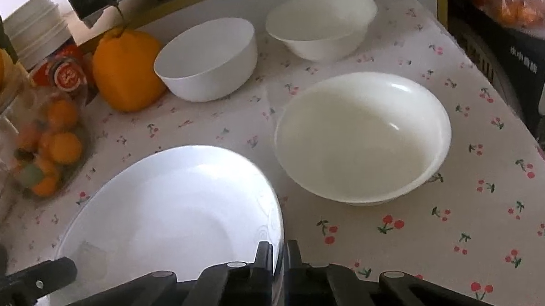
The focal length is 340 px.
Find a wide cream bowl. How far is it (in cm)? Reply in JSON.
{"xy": [365, 136], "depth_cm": 26.6}
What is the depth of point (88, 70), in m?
0.395
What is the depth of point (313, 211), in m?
0.238
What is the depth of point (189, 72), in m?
0.367
